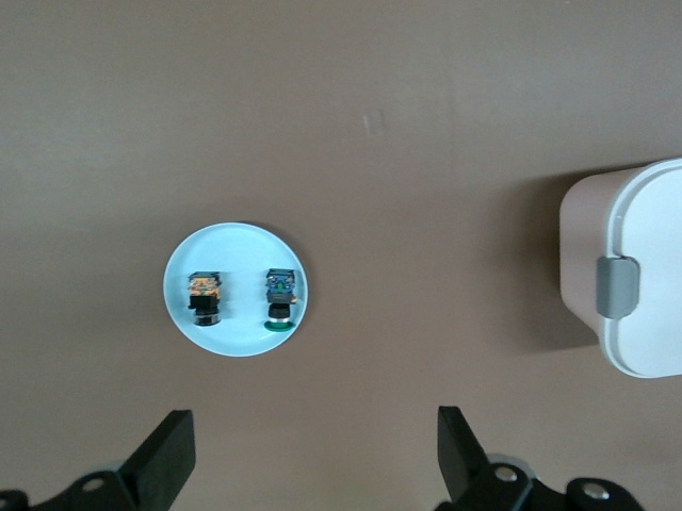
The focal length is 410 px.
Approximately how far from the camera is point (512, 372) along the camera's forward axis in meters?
0.608

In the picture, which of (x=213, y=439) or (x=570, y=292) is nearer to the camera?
(x=570, y=292)

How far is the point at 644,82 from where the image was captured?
510mm

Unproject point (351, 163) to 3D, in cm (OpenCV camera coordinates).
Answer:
(0.8, -12.1, 51.8)

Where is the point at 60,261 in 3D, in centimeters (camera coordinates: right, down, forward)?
(-37.1, 0.2, 53.3)

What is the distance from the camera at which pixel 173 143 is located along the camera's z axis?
502 mm

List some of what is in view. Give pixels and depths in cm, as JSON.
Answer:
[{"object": "orange switch", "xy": [205, 299], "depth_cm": 52.2}, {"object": "blue plate", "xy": [237, 245], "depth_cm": 53.7}]

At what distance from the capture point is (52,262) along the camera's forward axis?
1.747 feet

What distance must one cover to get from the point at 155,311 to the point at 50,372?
0.178 metres

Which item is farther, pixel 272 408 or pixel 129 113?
pixel 272 408

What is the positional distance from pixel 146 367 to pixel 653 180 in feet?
2.112

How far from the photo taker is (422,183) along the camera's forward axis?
52.9 cm

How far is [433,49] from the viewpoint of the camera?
1.603ft

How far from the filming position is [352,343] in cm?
58.3

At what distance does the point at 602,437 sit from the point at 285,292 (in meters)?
0.552

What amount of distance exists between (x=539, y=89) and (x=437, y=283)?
0.275 m

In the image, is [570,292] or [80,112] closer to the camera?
[80,112]

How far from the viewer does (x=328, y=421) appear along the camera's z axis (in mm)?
614
